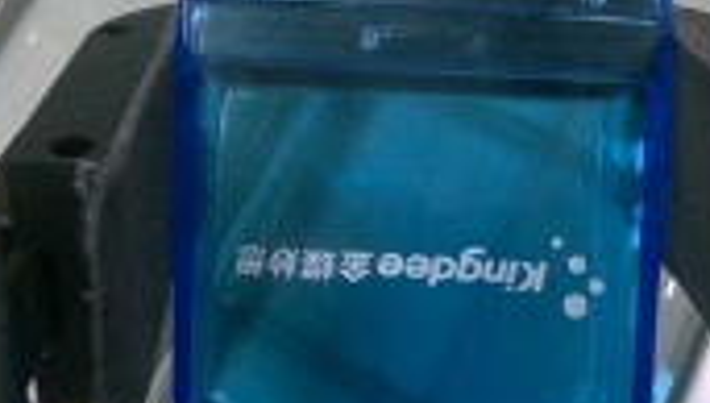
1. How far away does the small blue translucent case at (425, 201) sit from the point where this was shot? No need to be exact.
around 8 centimeters
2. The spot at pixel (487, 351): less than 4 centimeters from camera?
nope
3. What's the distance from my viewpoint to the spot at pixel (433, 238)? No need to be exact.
around 8 centimeters
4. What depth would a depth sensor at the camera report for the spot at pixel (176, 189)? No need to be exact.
around 9 centimeters
